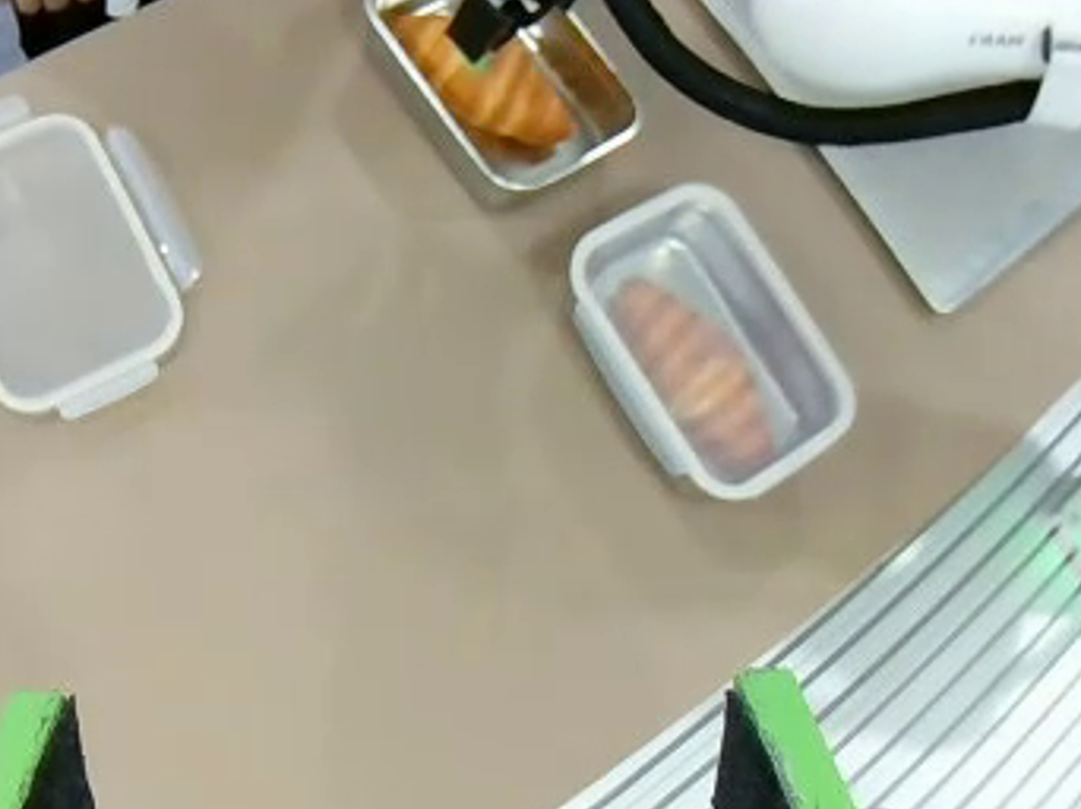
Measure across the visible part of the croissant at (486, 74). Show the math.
Actual span ~ 6.7 cm
Edges: (446, 105), (524, 46)
Apparent span = sqrt((524 - 446)**2 + (105 - 46)**2) = 98 px
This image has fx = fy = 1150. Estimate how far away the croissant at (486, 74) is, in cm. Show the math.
Distance = focal length * actual span / apparent span = 1150 * 6.7 / 98 = 78.6 cm
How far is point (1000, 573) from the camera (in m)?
0.902
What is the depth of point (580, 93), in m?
0.783
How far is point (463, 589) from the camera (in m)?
0.688
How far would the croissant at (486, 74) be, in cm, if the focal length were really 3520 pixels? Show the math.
Distance = focal length * actual span / apparent span = 3520 * 6.7 / 98 = 240.7 cm
